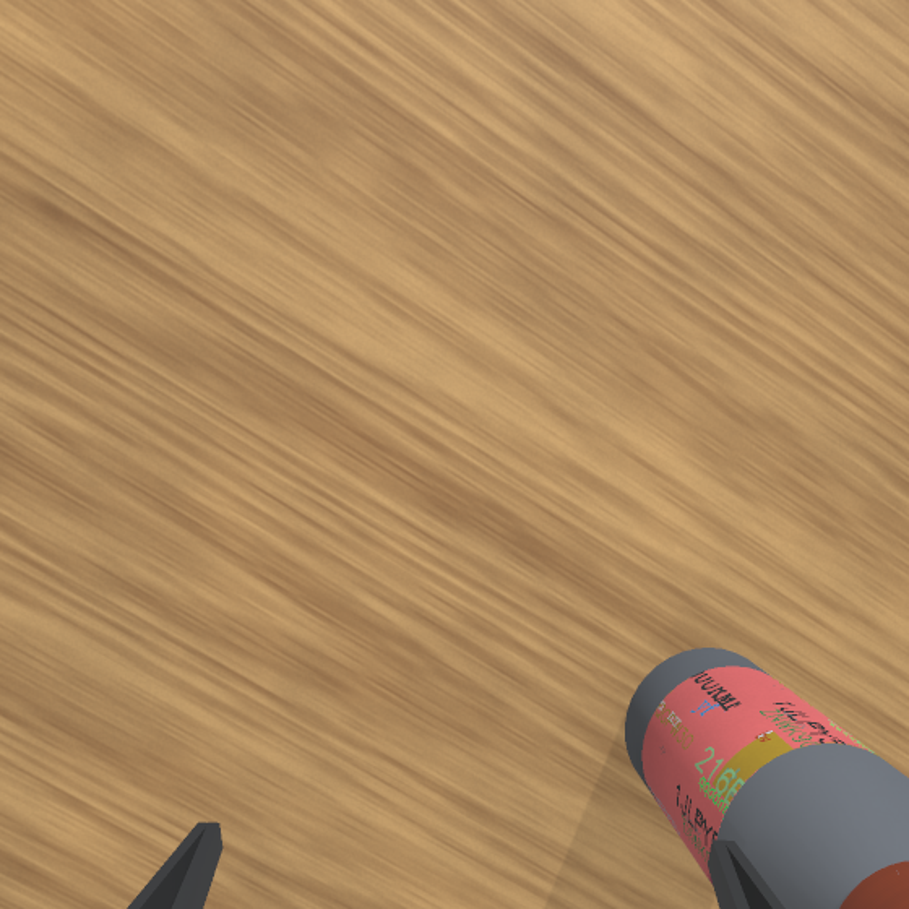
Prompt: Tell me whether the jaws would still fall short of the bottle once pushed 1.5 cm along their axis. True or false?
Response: true

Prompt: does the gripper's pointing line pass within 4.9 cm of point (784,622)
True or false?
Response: false

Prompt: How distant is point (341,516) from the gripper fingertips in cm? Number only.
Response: 10.5

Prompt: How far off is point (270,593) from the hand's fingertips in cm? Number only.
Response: 10.7

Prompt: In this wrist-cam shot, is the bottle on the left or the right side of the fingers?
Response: right

